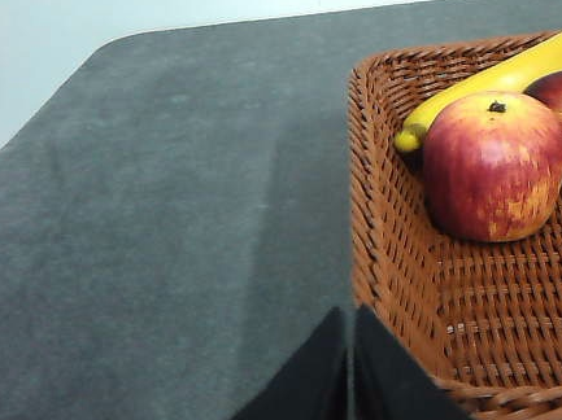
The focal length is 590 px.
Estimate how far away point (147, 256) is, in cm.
33.9
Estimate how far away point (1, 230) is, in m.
0.376
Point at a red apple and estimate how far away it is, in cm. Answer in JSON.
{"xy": [495, 148], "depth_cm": 26.7}
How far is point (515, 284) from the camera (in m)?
0.280
